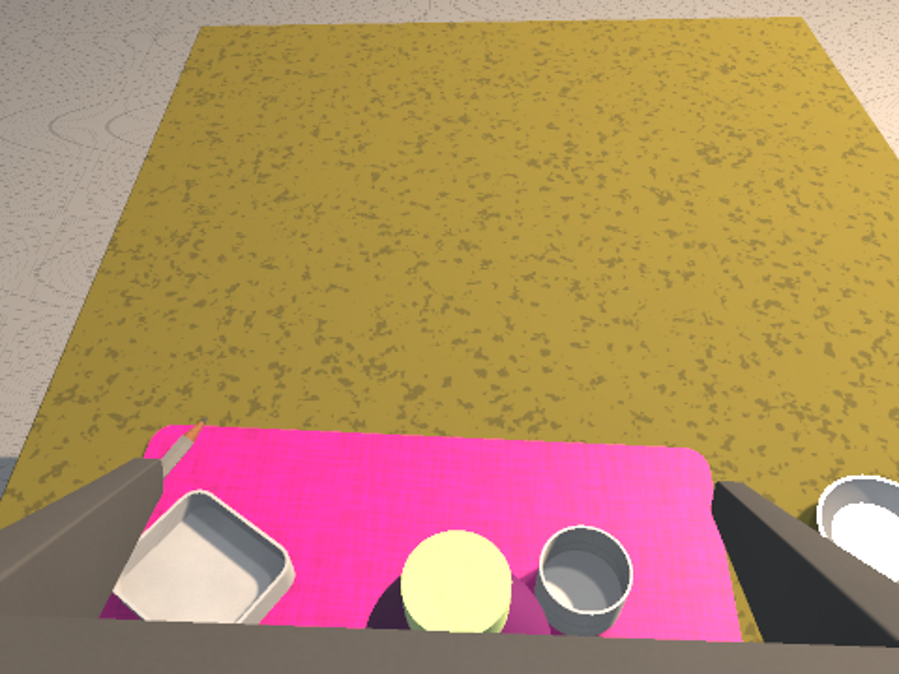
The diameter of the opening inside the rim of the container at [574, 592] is 0.041 m.
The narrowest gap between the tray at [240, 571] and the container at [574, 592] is 0.121 m.
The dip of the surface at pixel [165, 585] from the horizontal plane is 0 deg.
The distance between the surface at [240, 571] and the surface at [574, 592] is 0.168 m.
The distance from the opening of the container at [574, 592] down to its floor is 0.025 m.
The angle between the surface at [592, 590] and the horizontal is 0 deg.
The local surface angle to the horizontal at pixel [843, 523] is 2 deg.
